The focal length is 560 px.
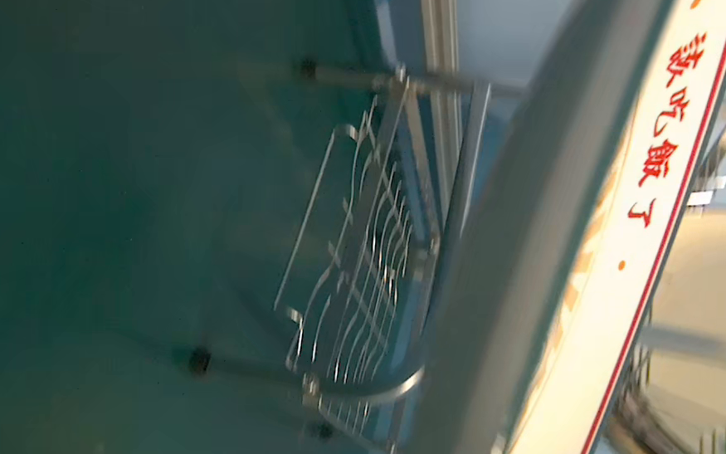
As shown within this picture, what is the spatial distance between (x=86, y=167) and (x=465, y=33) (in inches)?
17.57

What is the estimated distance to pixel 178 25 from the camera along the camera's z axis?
0.292 metres

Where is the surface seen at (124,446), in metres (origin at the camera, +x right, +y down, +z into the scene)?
(-0.127, 0.109, 0.312)

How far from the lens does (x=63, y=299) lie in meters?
0.254

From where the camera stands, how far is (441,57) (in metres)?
0.552

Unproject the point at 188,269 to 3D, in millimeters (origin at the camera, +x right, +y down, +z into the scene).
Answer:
(-103, 23, 340)

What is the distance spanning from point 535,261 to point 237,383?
1.278 feet

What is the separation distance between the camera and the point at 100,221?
26.7 cm

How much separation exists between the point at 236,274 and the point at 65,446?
0.486ft

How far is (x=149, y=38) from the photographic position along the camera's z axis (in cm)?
27.5

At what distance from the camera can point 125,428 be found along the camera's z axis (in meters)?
0.310

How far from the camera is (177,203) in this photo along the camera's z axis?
319mm

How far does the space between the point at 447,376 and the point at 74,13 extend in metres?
0.229

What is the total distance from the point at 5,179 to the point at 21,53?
45 mm

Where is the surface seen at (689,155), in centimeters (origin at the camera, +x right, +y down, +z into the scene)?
(10.4, -2.1, 17.2)

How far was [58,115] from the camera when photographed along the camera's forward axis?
0.234 m

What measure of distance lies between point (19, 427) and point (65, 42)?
0.150 meters

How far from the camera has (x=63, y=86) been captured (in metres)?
0.234
